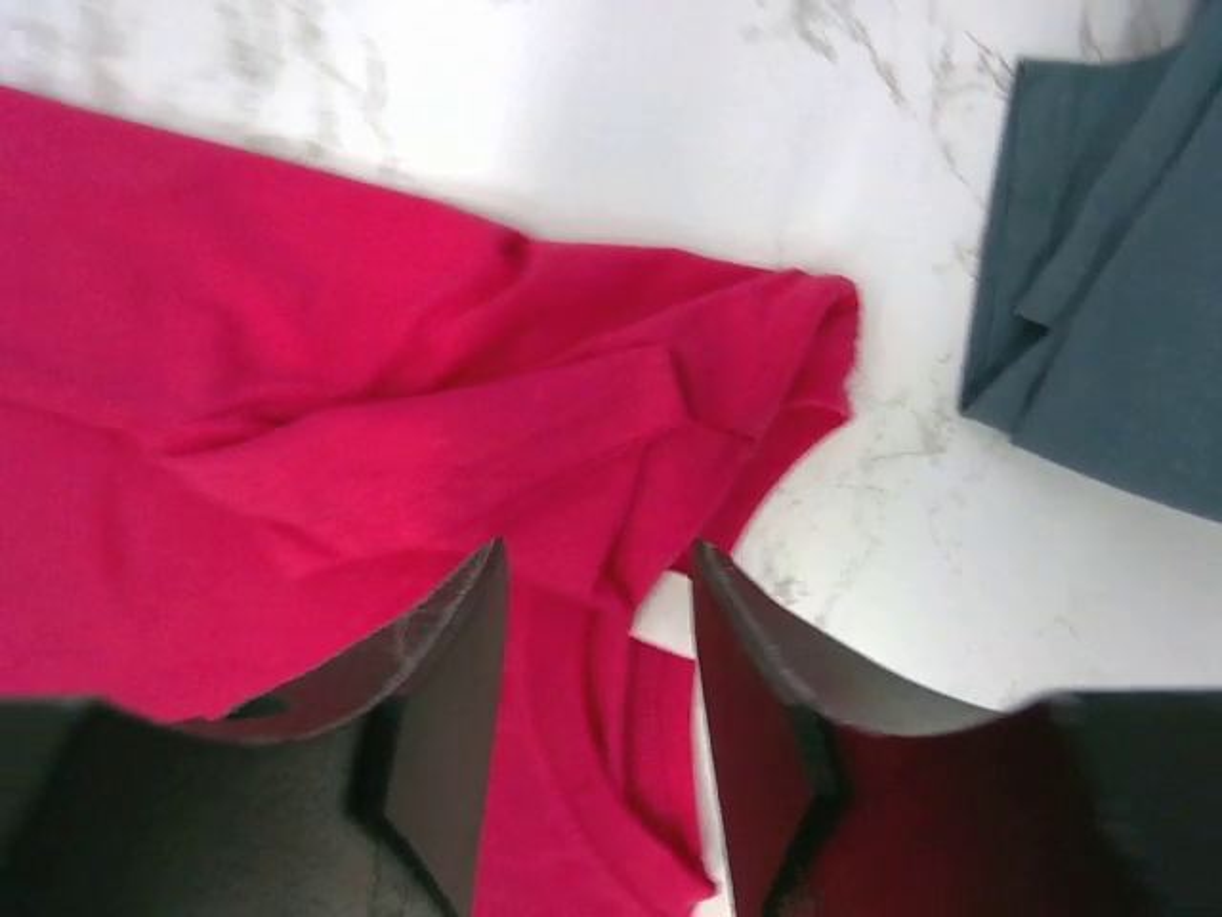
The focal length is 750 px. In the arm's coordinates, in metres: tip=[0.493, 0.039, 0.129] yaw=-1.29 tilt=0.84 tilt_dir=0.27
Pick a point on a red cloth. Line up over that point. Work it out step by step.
Red cloth: pixel (291, 383)
Spot straight below the gripper: (594, 513)
Gap right in the image ≈ -0.104 m
Gap up in the image ≈ 0.044 m
Image right, in the arm's axes = (cos(yaw), sin(yaw)) = (cos(-1.29), sin(-1.29)) = (0.277, -0.961)
Image up, in the arm's axes = (-sin(yaw), cos(yaw)) = (0.961, 0.277)
Move = gap right × image right + gap up × image up = -0.104 × (0.277, -0.961) + 0.044 × (0.961, 0.277) = (0.013, 0.112) m
New position = tip + move = (0.493, 0.039) + (0.013, 0.112) = (0.506, 0.151) m
Distance to move = √(0.013² + 0.112²) = 0.113 m
Lined up before moving (within 0.02 m)? 0.113 ≥ 0.02, so no
